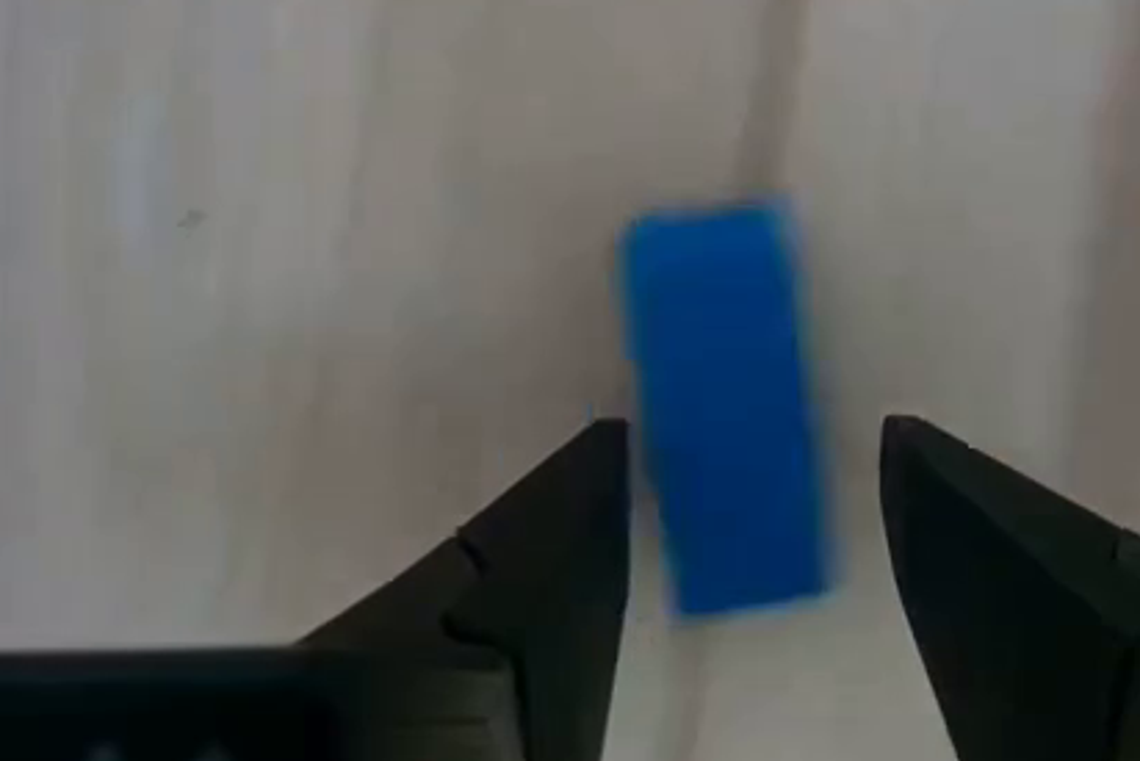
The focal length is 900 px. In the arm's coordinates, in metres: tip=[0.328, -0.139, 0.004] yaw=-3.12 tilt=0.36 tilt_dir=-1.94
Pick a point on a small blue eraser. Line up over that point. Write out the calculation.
Small blue eraser: pixel (704, 255)
Going straight down, the gripper lands at: (748, 447)
Error right in the picture ≈ -0.005 m
Error up in the picture ≈ 0.024 m
Picture right, in the arm's axes = (cos(yaw), sin(yaw)) = (cos(-3.12), sin(-3.12)) = (-1.000, -0.022)
Picture up, in the arm's axes = (-sin(yaw), cos(yaw)) = (0.022, -1.000)
Move = error right * picture right + error up * picture up = -0.005 * (-1.000, -0.022) + 0.024 * (0.022, -1.000) = (0.006, -0.024) m
Goal = tip + move = (0.328, -0.139) + (0.006, -0.024) = (0.334, -0.163) m
Distance to move = sqrt(0.006^2 + (-0.024)^2) = 0.025 m
Lined up before the move (within 0.02 m)? 0.025 >= 0.02, so no
